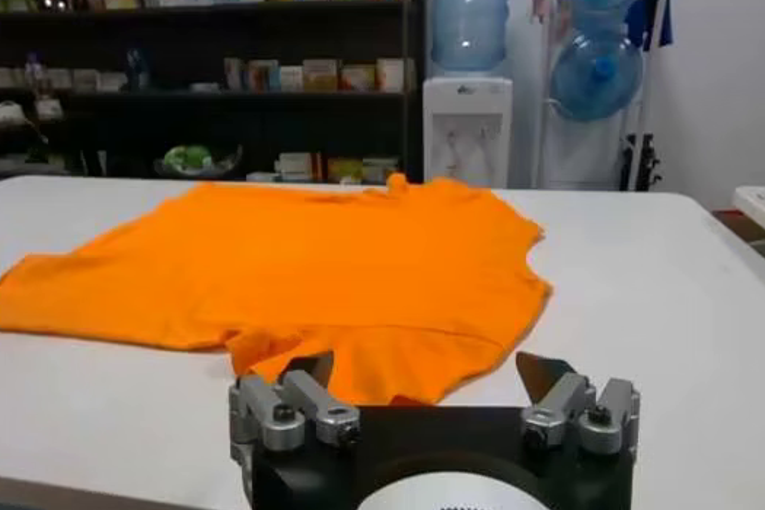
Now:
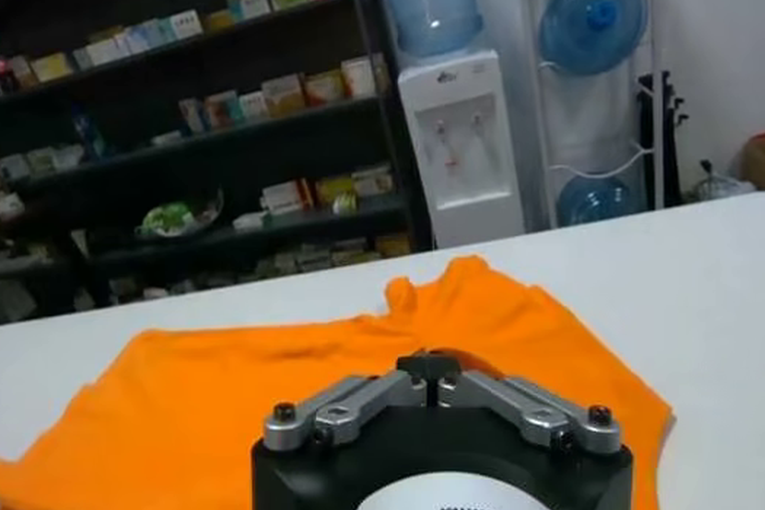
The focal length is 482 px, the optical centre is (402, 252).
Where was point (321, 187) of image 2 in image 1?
[332, 164]
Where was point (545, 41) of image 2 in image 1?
[555, 82]
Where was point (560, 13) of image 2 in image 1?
[571, 61]
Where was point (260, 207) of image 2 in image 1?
[273, 169]
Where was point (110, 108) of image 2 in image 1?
[160, 48]
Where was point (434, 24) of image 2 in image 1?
[465, 44]
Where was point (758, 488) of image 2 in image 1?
[587, 298]
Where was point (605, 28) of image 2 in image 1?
[604, 80]
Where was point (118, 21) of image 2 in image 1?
out of view
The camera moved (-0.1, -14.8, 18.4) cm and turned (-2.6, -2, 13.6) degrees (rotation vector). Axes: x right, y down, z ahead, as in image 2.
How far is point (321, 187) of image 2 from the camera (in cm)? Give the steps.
Same point in image 1: (332, 164)
Lens distortion: small
With the camera's turn undone = (332, 164) rotated by (2.6, 2, -13.6) degrees = (327, 159)
Shift in y = 159 - 187 = -28 px
Pixels from centre = 159 - 252 = -93 px
Depth = (focal length × move down - pixels from centre × move ahead) / shift = (482 × (-14.8) - (-93) × 18.4) / (-28) = (-7133.6 - (-1711.2)) / (-28) = -5422.4 / (-28) = 193.7 cm
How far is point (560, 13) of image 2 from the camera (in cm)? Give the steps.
Same point in image 1: (571, 61)
Lens distortion: small
With the camera's turn undone = (571, 61) rotated by (2.6, 2, -13.6) degrees = (540, -5)
Shift in x = 540 - 560 = -20 px
Pixels from centre = 540 - 402 = 138 px
Depth = (focal length × move right - pixels from centre × move ahead) / shift = (482 × (-0.1) - 138 × 18.4) / (-20) = (-48.2 - 2539.2) / (-20) = -2587.4 / (-20) = 129.4 cm
